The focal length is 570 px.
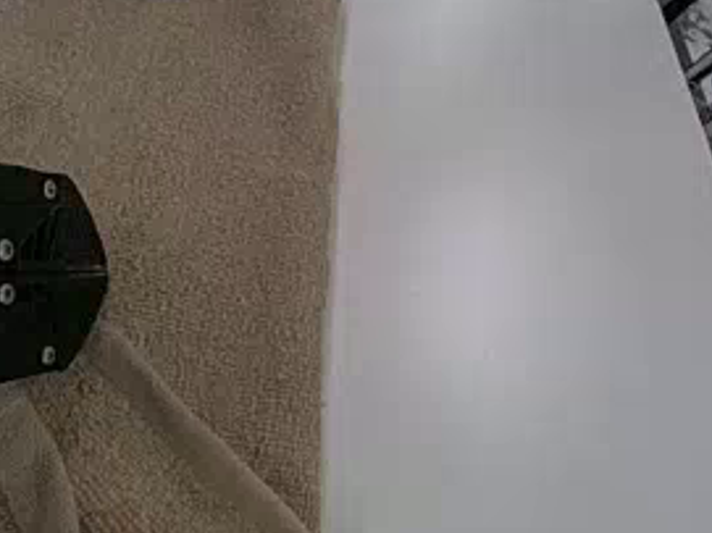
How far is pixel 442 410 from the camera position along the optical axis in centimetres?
25.3

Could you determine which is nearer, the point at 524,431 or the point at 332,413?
the point at 332,413

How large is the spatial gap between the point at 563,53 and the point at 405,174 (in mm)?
228

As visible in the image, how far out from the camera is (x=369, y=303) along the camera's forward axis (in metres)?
0.260

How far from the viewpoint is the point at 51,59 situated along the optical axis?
227mm

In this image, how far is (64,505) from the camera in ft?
0.541

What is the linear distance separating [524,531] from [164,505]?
150mm

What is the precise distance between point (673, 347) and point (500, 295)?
0.406ft

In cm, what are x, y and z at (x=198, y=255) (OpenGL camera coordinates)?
(-6.3, 0.4, -22.1)

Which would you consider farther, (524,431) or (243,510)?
(524,431)

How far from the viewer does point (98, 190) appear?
213 mm

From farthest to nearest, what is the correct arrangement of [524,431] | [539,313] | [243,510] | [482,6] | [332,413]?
1. [482,6]
2. [539,313]
3. [524,431]
4. [332,413]
5. [243,510]

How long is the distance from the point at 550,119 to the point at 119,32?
284mm

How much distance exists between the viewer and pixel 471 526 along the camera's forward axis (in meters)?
0.234

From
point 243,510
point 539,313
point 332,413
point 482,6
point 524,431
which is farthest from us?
point 482,6

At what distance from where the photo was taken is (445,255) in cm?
29.6

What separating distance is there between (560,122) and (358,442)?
11.18 inches

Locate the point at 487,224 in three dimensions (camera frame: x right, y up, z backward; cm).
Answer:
(7.1, 2.3, -32.3)

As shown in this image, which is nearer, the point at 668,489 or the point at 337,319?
the point at 337,319

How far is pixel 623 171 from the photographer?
0.415 m

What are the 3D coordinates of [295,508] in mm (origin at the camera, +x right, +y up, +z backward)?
(-21, -84, -197)

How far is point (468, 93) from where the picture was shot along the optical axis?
0.373 m

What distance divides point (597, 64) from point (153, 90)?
0.372 meters
